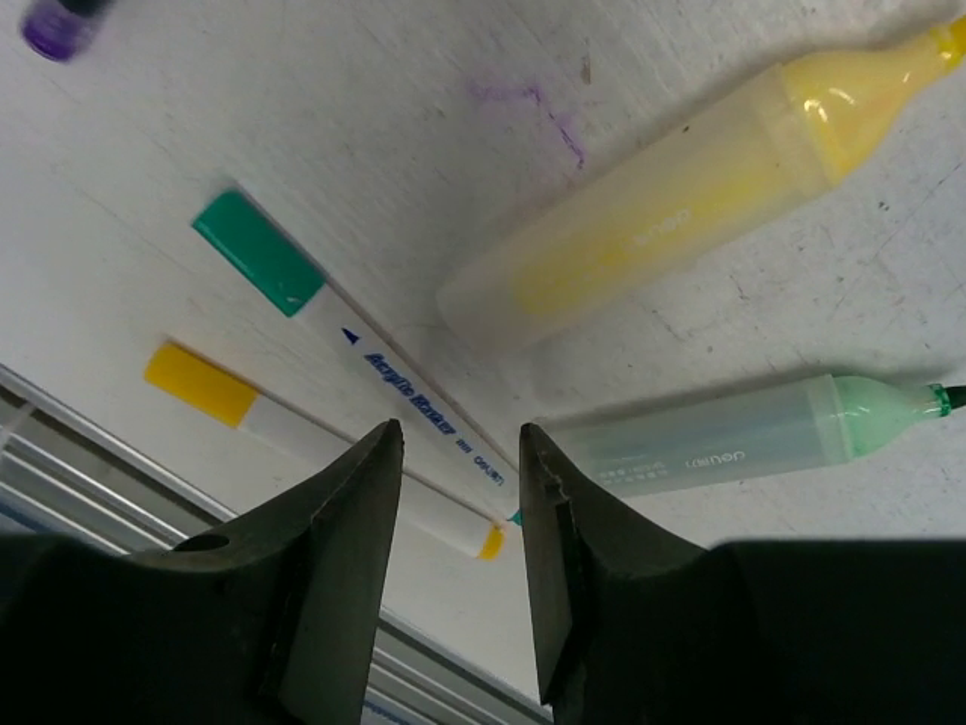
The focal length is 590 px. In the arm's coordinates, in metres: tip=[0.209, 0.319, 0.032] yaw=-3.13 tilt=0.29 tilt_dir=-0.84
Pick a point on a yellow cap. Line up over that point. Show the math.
Yellow cap: pixel (186, 376)
Going straight down, the gripper lands at: (473, 392)
Offset right in the picture: about -0.083 m
Offset up in the picture: about -0.002 m
Picture right, in the arm's axes = (cos(yaw), sin(yaw)) = (cos(-3.13), sin(-3.13)) = (-1.000, -0.012)
Picture up, in the arm's axes = (-sin(yaw), cos(yaw)) = (0.012, -1.000)
Move = offset right * picture right + offset up * picture up = -0.083 * (-1.000, -0.012) + (-0.002) * (0.012, -1.000) = (0.083, 0.003) m
New position = tip + move = (0.209, 0.319) + (0.083, 0.003) = (0.292, 0.322) m
Distance to move = sqrt(0.083^2 + 0.003^2) = 0.083 m
Lined up before the move (within 0.02 m)? 0.083 >= 0.02, so no
